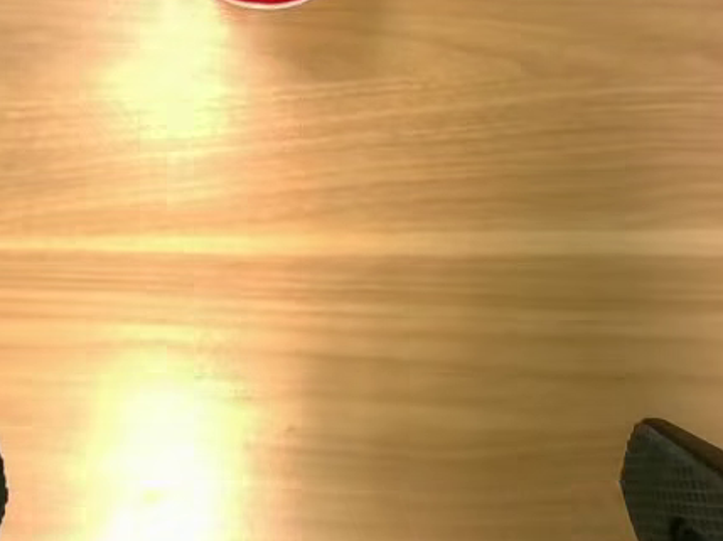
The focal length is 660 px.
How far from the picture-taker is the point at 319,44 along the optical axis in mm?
318

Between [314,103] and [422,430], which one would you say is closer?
[422,430]

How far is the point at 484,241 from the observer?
0.307 m

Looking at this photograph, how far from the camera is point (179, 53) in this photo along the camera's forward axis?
0.313 metres

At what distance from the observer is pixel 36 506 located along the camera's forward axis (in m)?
0.278

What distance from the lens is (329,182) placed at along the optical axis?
1.008ft

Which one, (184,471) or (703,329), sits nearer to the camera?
(184,471)

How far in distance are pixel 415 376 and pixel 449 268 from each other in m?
0.051

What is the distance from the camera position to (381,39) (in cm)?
32.0

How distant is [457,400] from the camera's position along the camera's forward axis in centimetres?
29.5

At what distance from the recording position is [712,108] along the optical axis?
323mm

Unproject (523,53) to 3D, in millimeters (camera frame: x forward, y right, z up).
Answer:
(323, 78, 106)

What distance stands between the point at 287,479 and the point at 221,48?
20.4 cm

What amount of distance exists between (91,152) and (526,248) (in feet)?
0.684

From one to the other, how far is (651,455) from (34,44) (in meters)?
0.330

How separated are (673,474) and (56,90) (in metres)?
0.314

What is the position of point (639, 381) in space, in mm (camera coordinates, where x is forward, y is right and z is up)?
(301, 121, -48)

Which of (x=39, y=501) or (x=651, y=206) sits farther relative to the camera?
(x=651, y=206)

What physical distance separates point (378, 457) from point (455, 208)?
11.7 cm

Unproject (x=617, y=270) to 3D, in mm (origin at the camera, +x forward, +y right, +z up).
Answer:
(308, 115, 0)

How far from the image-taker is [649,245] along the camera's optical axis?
311 millimetres
